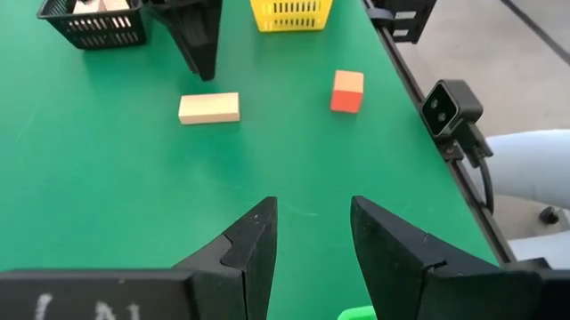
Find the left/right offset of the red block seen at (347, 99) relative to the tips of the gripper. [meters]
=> I'd say 0.051 m to the right.
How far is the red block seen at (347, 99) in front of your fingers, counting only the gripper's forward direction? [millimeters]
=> Around 203 mm forward.
